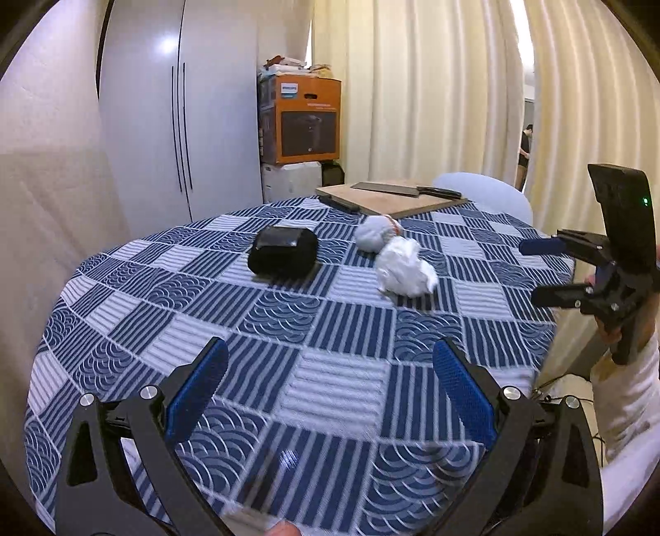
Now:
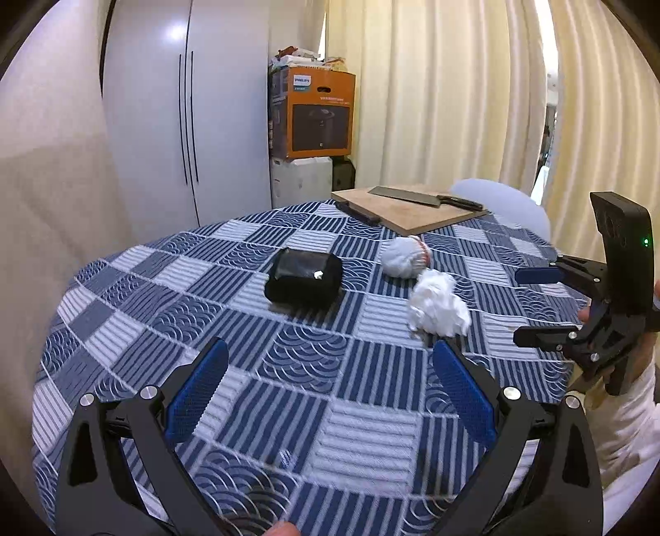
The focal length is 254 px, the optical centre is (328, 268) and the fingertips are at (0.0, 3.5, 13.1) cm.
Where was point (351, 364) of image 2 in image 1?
[323, 320]
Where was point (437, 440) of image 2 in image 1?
[406, 386]
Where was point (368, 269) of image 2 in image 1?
[345, 247]
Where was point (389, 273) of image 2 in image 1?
[363, 248]
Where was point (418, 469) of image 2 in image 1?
[387, 413]
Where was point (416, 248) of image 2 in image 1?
[386, 223]
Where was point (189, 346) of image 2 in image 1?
[179, 311]
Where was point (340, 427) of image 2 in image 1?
[310, 371]
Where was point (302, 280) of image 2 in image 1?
[280, 249]
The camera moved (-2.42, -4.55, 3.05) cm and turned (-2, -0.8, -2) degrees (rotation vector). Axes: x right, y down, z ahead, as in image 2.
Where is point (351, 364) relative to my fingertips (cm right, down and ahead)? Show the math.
Same point in image 1: (323, 320)
Lens distortion: too large to triangulate
Depth ≈ 22.0 cm
Right of the camera ≈ 2.2 cm
Down from the camera ≈ 8.8 cm
From the fingertips = (right, down, depth) - fingertips = (2.2, 8.8, 22.0) - (0.0, 3.5, 13.1) = (2.2, 5.3, 8.9) cm
Between the fingers? no
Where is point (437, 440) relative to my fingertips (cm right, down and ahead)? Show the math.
Same point in image 1: (406, 386)
Lens distortion: too large to triangulate
Depth ≈ 15.1 cm
Right of the camera ≈ 8.6 cm
Down from the camera ≈ 13.5 cm
From the fingertips = (right, down, depth) - fingertips = (8.6, 13.5, 15.1) - (0.0, 3.5, 13.1) = (8.6, 10.0, 2.0) cm
Between the fingers? no
